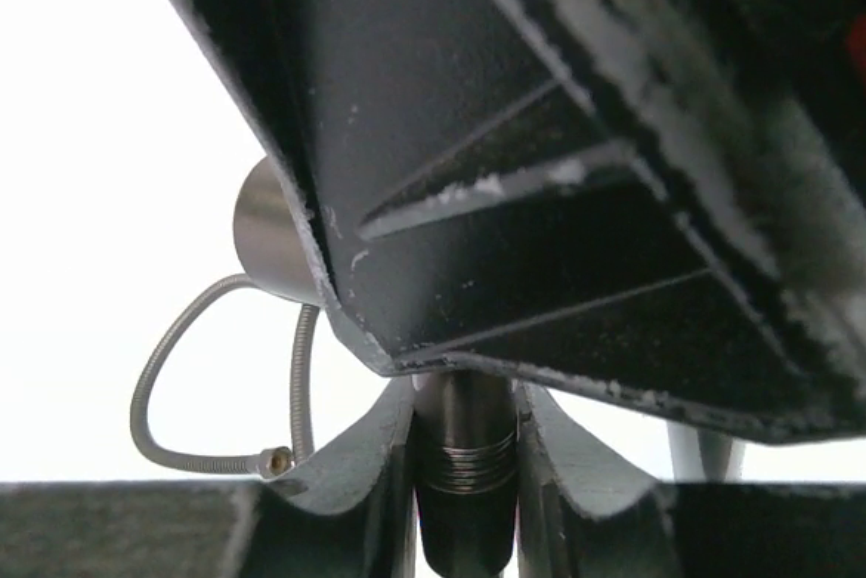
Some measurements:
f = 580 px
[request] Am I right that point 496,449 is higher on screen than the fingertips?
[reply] no
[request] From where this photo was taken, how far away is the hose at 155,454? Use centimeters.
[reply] 48.2
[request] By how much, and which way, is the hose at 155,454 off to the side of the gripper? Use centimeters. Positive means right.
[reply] -26.9
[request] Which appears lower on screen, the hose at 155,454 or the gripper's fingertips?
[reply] the hose at 155,454
